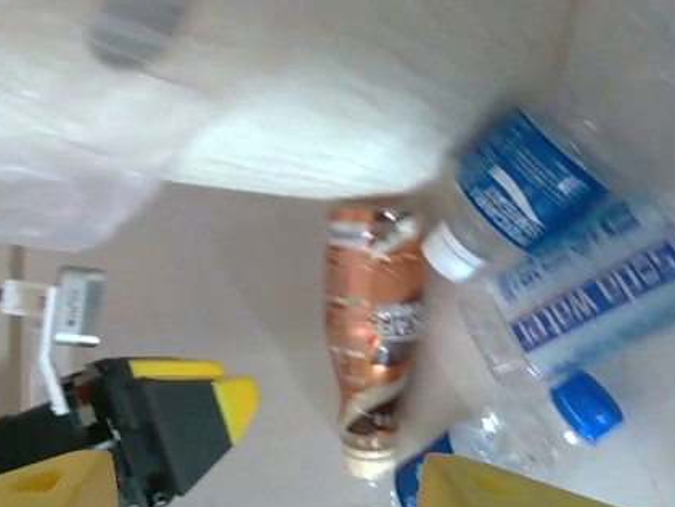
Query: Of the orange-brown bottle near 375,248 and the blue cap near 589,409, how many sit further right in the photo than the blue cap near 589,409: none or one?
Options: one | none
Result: none
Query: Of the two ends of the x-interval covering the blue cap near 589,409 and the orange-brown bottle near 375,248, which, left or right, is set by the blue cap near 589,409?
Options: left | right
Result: right
